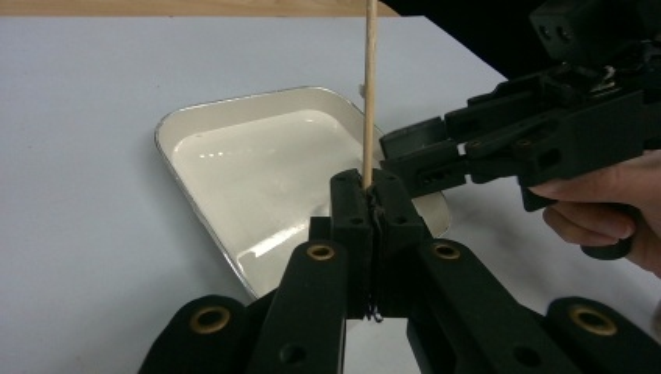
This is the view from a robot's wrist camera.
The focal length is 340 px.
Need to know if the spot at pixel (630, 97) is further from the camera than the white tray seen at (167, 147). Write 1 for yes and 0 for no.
0
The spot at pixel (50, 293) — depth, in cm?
14.0cm
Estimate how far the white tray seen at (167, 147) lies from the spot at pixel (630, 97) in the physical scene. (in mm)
229mm
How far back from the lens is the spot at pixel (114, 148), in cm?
19.5cm
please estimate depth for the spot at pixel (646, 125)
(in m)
0.143m
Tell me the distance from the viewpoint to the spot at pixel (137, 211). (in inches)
6.9in
